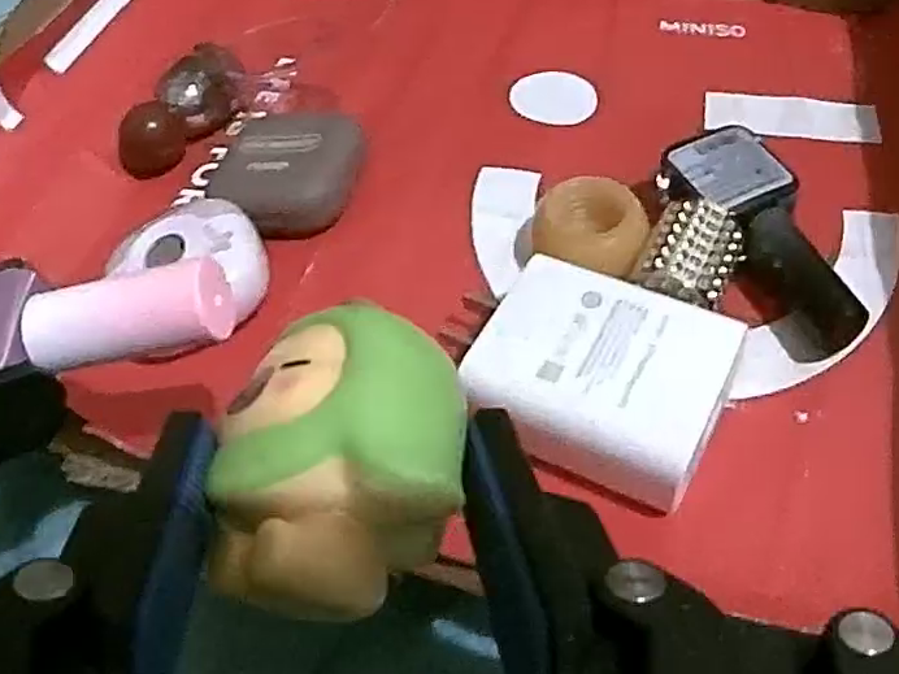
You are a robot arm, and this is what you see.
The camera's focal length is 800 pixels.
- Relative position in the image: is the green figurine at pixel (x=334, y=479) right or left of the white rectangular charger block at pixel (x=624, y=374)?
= left
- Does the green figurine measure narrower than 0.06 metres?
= Yes
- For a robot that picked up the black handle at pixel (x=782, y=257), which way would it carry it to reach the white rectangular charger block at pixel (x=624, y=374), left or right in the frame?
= left
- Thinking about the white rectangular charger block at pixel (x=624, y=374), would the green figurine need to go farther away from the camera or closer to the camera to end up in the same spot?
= farther
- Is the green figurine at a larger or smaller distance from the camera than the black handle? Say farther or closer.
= closer
